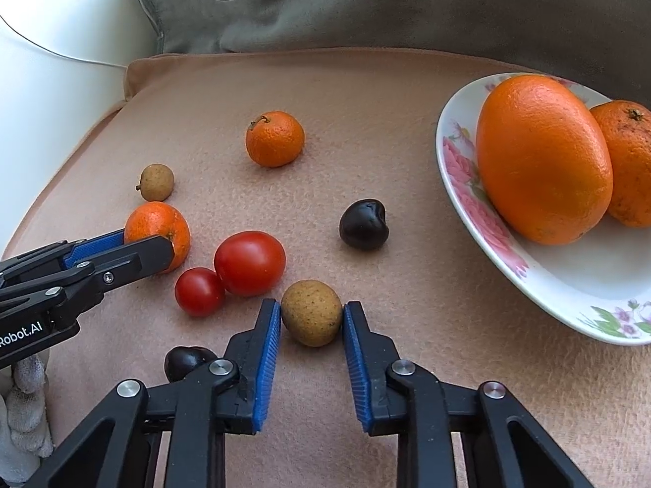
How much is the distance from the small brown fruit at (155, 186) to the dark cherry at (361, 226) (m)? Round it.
It comes to 0.15 m.
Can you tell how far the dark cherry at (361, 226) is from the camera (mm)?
135 mm or so.
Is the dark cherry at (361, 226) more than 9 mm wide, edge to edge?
yes
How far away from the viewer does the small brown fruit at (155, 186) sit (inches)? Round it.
Close to 8 in.
